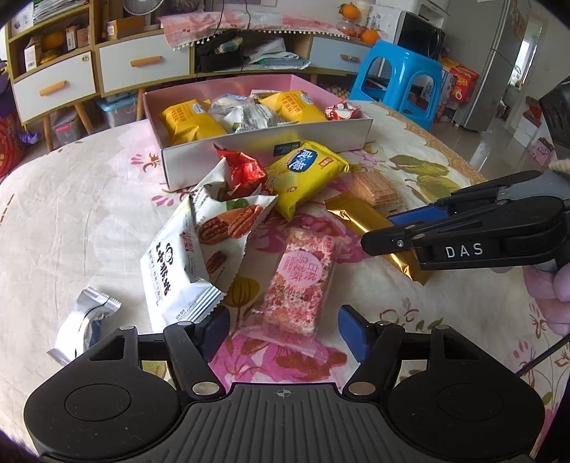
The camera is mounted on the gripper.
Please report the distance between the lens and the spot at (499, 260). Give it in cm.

Somewhere near 9.5 cm.

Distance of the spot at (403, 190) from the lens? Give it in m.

Around 0.279 m.

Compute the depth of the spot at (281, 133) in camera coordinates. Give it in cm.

The spot at (281, 133) sits about 24.1 cm away.

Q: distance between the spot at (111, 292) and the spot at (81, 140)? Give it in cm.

~28.0 cm

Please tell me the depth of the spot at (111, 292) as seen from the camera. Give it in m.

It's 0.159 m away.

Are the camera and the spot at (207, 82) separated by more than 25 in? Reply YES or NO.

NO

